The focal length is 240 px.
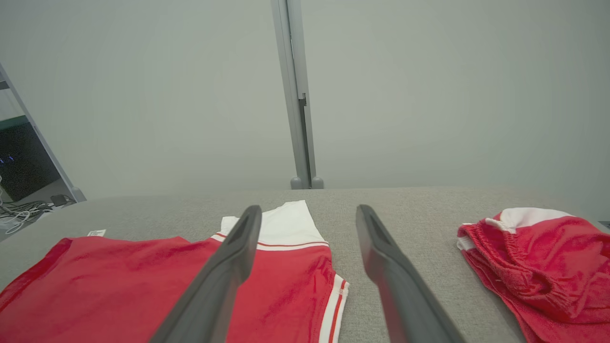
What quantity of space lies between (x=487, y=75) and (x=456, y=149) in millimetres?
201

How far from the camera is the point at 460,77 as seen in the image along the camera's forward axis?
0.586 metres

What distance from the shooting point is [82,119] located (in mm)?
839

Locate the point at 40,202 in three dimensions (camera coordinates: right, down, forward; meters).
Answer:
(-1.671, 0.098, 1.441)

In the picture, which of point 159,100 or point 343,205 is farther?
point 159,100

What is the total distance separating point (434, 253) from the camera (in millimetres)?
276

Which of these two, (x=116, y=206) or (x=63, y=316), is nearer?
(x=63, y=316)

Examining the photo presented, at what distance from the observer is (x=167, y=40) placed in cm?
67.1

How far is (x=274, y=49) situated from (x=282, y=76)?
2.75 inches

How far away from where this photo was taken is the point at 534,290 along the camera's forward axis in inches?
7.44

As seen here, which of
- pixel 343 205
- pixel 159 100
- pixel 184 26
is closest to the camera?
pixel 343 205

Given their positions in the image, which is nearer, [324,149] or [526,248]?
[526,248]

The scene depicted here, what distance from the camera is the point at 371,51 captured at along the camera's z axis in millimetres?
596

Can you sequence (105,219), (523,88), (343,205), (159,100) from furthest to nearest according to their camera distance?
(159,100) > (523,88) > (105,219) > (343,205)

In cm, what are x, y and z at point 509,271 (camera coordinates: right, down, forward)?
(18.4, 7.5, 19.9)

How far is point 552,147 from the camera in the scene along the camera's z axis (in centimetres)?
61.9

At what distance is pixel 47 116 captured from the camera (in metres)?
0.848

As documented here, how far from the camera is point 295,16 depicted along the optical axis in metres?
0.596

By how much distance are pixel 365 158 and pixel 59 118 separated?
112.3 cm

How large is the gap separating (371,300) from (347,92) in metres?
0.573

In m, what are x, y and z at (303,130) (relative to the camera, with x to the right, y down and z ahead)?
(0.006, -0.185, 0.755)

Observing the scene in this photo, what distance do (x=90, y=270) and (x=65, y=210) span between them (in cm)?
39.5

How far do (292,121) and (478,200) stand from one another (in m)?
0.532
